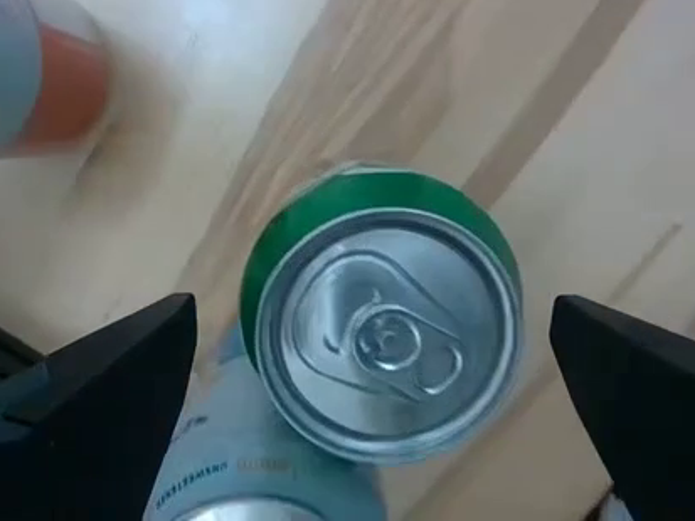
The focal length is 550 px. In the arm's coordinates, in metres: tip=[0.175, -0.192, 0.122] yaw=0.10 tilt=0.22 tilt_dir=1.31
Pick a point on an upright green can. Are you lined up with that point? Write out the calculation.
Upright green can: pixel (387, 328)
Spot straight below the gripper: (373, 317)
Error right in the picture ≈ 0.004 m
Error up in the picture ≈ -0.002 m
Picture right, in the arm's axes = (cos(yaw), sin(yaw)) = (cos(0.10), sin(0.10)) = (0.995, 0.100)
Picture up, in the arm's axes = (-sin(yaw), cos(yaw)) = (-0.100, 0.995)
Move = error right * picture right + error up * picture up = 0.004 * (0.995, 0.100) + (-0.002) * (-0.100, 0.995) = (0.004, -0.002) m
Target = tip + move = (0.175, -0.192) + (0.004, -0.002) = (0.179, -0.194) m
Length of the move = sqrt(0.004^2 + (-0.002)^2) = 0.004 m
Lined up (within 0.02 m)? 0.004 < 0.02, so yes
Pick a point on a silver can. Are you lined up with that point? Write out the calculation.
Silver can: pixel (221, 479)
Spot straight below the gripper: (373, 317)
Error right in the picture ≈ -0.032 m
Error up in the picture ≈ -0.037 m
Picture right, in the arm's axes = (cos(yaw), sin(yaw)) = (cos(0.10), sin(0.10)) = (0.995, 0.100)
Picture up, in the arm's axes = (-sin(yaw), cos(yaw)) = (-0.100, 0.995)
Move = error right * picture right + error up * picture up = -0.032 * (0.995, 0.100) + (-0.037) * (-0.100, 0.995) = (-0.028, -0.040) m
Target = tip + move = (0.175, -0.192) + (-0.028, -0.040) = (0.147, -0.232) m
Length of the move = sqrt((-0.028)^2 + (-0.040)^2) = 0.049 m
Lined up (within 0.02 m)? 0.049 >= 0.02, so no
